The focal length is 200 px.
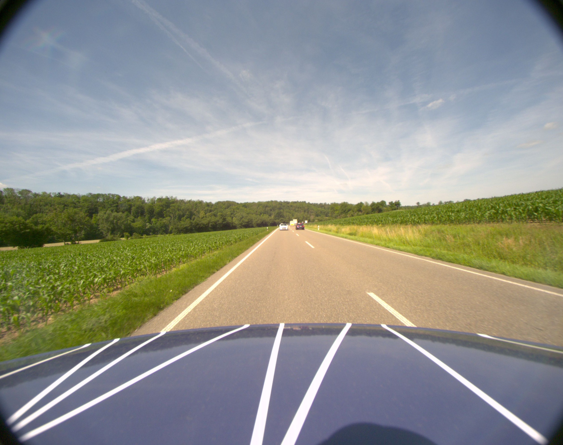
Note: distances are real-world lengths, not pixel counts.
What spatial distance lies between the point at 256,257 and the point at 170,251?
806 cm

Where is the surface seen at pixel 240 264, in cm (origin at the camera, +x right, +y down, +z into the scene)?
(-175, 165, 820)

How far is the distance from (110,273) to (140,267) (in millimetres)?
1336

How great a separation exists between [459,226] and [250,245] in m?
13.1

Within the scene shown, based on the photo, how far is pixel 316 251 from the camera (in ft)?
36.6

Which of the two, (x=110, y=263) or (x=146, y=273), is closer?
(x=146, y=273)

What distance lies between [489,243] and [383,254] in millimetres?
4169

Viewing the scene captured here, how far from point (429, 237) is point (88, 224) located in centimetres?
9869

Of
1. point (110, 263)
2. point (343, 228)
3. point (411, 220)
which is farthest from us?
point (343, 228)

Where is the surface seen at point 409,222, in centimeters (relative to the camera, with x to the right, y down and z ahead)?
(1136, -22, 1764)

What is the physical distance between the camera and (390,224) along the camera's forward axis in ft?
68.2

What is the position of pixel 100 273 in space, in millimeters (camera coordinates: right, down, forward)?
(-7286, 1944, 7928)

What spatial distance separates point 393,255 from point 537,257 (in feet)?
14.1

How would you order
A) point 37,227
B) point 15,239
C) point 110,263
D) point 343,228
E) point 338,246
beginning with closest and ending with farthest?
point 110,263 < point 338,246 < point 343,228 < point 15,239 < point 37,227

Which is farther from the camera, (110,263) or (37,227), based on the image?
(37,227)

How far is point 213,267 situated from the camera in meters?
7.29

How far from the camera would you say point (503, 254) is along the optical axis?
7.14m

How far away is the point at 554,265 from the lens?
19.2ft

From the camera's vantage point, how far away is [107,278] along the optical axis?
7.34m

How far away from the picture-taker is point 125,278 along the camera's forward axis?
7245mm

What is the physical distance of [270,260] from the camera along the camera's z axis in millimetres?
8744

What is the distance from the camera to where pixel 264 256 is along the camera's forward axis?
10.1 m

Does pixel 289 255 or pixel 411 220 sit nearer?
pixel 289 255
